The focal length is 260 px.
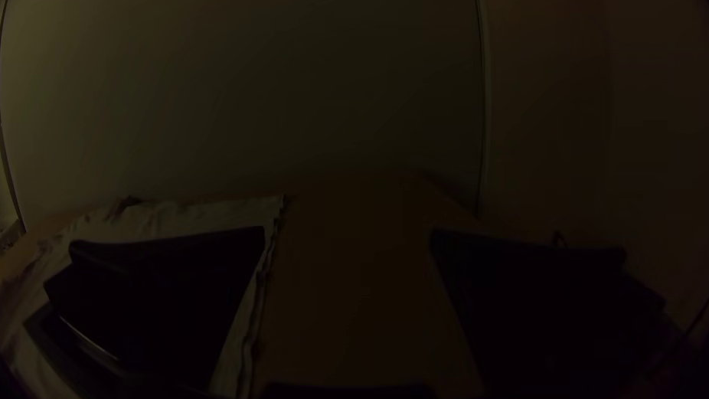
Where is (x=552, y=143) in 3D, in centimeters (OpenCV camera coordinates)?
(64.0, -15.7, 65.7)

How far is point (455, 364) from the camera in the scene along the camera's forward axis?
0.562 feet

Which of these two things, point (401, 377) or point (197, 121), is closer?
point (401, 377)

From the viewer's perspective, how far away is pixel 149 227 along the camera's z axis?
0.389 metres

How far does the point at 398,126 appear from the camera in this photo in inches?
24.06

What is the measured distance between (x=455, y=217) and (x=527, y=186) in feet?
1.801

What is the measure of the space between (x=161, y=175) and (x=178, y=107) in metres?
0.178

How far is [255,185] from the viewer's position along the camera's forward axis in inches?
23.09

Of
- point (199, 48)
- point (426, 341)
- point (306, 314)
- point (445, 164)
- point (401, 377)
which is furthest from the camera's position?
point (445, 164)

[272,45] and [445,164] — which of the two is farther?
[445,164]

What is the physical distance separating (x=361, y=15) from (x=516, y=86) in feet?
1.542

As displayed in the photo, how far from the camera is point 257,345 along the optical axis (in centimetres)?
20.0

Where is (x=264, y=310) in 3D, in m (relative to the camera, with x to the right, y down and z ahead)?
(-0.089, 0.115, 0.240)

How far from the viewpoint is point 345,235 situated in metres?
0.359

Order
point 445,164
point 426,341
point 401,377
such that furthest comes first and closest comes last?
point 445,164, point 426,341, point 401,377

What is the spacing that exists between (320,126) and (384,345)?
1.572 feet

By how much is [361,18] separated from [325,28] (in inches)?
3.48

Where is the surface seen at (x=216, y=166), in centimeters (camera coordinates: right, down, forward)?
(-32.2, -7.0, 55.1)

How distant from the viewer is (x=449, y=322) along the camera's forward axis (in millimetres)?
212

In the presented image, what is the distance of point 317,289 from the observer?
0.269m

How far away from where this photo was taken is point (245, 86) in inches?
19.54

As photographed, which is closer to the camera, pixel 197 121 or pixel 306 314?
pixel 306 314

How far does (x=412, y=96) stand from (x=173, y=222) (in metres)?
0.592
